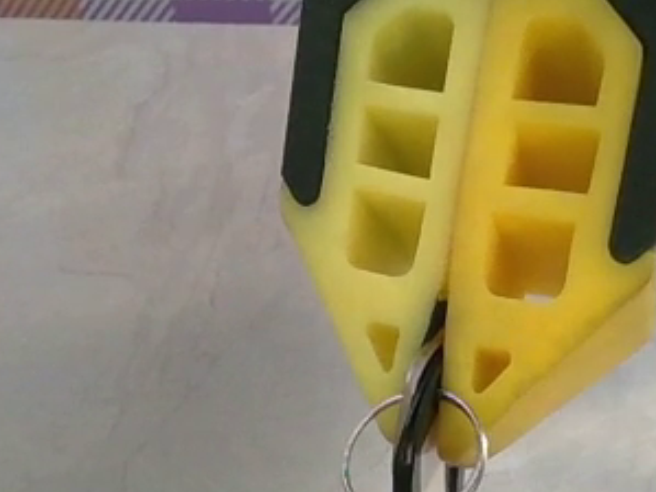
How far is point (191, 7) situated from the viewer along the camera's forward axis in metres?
0.758

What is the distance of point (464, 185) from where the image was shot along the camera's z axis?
0.107m

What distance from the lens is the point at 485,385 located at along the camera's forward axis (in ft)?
0.359

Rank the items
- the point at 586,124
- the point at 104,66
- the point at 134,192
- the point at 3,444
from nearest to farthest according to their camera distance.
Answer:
1. the point at 586,124
2. the point at 3,444
3. the point at 134,192
4. the point at 104,66

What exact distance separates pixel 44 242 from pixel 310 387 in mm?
184

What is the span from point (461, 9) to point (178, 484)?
0.267 metres

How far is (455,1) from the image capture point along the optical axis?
107mm

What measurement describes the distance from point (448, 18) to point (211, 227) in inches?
14.32

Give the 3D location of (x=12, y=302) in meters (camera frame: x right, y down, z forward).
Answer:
(-0.152, 0.027, 0.431)

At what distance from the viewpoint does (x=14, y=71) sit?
636mm

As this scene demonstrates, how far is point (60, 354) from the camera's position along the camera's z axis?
0.397 metres

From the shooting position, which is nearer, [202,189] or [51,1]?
[202,189]

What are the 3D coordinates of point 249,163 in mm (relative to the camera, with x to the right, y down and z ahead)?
(-45, -48, 510)

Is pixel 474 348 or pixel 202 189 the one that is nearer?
pixel 474 348

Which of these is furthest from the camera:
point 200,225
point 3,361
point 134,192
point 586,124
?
point 134,192

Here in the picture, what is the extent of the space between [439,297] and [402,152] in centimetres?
2.1

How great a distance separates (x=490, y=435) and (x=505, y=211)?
0.029m

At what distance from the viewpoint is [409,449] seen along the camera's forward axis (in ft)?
0.345

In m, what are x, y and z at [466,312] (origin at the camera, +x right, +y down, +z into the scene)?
(0.017, 0.008, 0.107)

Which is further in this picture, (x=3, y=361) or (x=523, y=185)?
(x=3, y=361)

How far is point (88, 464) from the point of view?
346 mm

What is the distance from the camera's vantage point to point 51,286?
1.435 feet

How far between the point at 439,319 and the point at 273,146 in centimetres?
41.9
